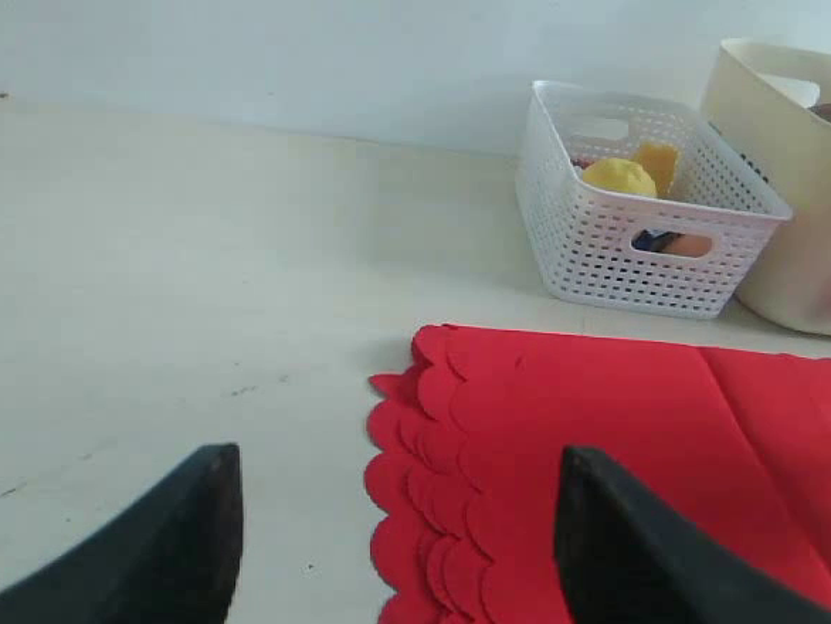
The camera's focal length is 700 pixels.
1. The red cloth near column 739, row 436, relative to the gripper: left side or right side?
Looks like right.
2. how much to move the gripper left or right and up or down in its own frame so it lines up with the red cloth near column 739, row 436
Go 18.8 cm right and 13.2 cm down.
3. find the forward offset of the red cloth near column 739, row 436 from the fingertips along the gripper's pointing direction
24.2 cm along the approach axis.
